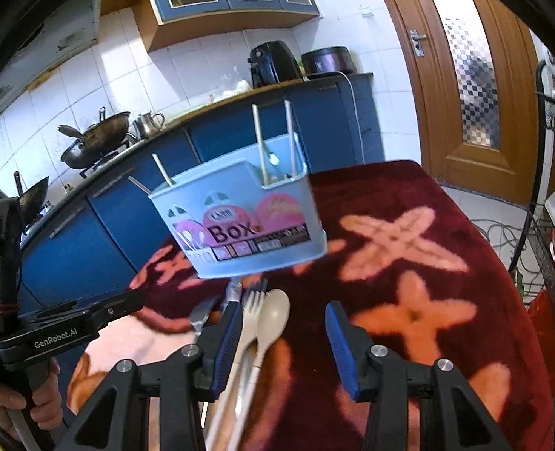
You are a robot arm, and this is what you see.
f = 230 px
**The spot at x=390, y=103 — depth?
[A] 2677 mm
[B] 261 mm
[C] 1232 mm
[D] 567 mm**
C

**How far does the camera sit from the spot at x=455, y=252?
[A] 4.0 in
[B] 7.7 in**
B

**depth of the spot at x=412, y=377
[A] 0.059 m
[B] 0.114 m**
A

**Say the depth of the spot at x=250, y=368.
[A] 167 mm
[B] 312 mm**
A

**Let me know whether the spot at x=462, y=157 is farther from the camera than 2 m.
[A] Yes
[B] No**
B

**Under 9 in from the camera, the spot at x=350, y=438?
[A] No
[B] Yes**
B

